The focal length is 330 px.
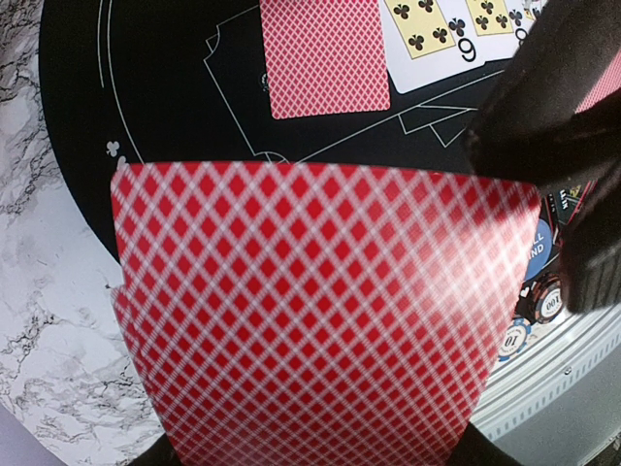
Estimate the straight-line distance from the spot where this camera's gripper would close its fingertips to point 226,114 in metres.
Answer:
0.14

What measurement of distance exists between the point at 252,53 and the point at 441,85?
0.343ft

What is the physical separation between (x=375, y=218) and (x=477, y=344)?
1.20 inches

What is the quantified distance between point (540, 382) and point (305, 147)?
1.077ft

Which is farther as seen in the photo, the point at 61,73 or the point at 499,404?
the point at 499,404

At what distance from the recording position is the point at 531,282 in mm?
214

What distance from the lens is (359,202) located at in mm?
41

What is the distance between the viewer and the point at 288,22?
0.14 m

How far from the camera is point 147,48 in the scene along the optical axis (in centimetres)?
13.8

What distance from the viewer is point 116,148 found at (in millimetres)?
153

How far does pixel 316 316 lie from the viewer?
46 millimetres

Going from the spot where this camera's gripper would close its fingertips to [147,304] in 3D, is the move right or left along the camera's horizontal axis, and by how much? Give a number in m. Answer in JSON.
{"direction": "left", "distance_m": 0.027}

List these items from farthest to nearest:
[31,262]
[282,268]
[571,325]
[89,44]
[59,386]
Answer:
[571,325]
[59,386]
[31,262]
[89,44]
[282,268]

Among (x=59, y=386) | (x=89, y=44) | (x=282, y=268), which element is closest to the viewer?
(x=282, y=268)

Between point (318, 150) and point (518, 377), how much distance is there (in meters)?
0.28

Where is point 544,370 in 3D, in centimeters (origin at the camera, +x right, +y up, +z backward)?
(23.4, -13.4, -26.1)

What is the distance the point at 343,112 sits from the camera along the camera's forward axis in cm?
16.3

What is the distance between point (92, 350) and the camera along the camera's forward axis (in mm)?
195

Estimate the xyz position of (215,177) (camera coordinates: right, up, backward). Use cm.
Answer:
(-1.3, 0.8, -3.9)

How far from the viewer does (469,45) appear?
0.15 metres

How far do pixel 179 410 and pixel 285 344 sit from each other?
0.03m

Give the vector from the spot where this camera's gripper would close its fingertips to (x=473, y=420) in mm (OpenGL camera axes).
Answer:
(157, -128, -175)

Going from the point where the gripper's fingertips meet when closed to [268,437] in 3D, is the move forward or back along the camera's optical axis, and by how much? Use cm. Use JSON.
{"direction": "back", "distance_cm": 3.8}

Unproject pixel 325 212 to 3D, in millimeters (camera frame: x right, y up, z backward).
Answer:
(1, 3, -41)

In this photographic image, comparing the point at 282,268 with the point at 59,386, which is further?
the point at 59,386

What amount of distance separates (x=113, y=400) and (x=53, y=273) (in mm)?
116

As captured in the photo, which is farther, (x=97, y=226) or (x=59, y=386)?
(x=59, y=386)
